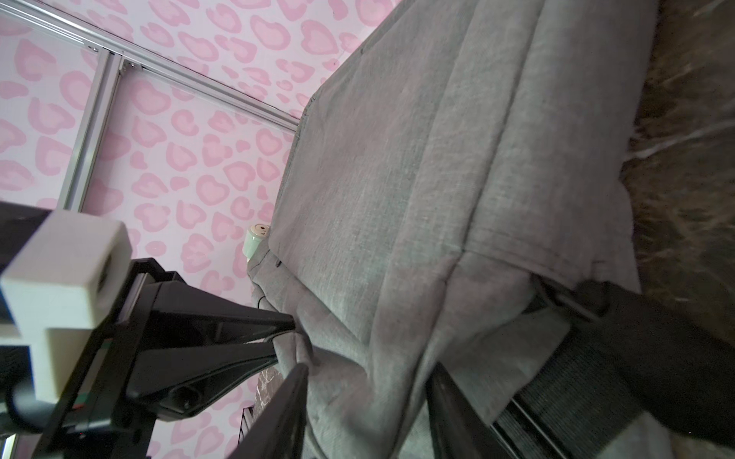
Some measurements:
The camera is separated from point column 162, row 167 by 60 cm.
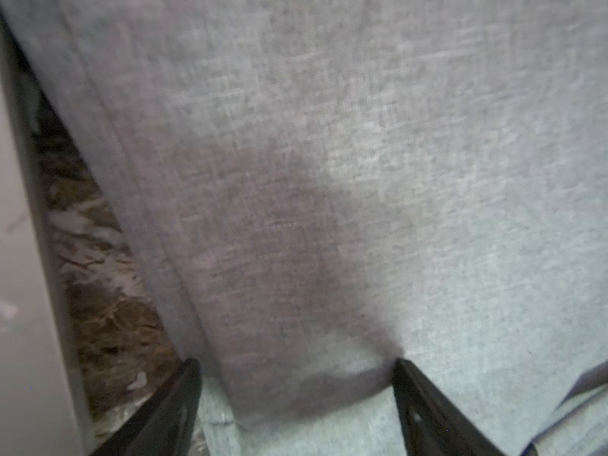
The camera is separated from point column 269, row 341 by 9 cm.
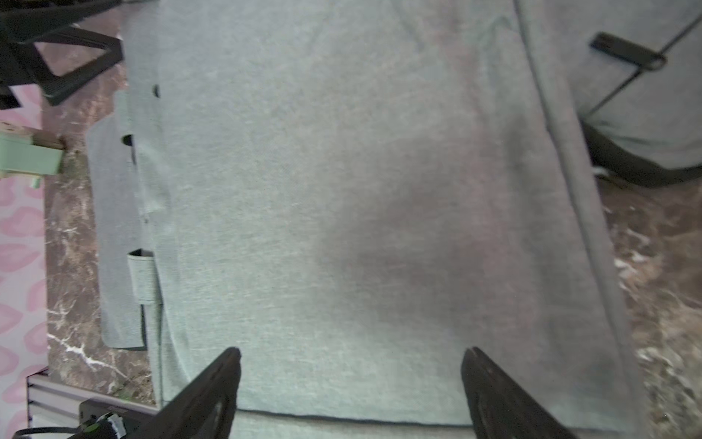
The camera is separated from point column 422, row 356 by 13 cm.
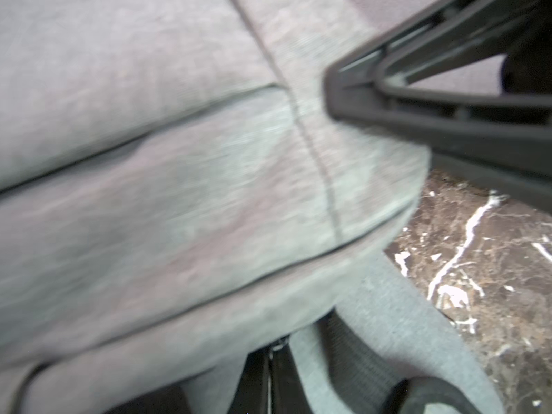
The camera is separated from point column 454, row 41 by 6 cm.
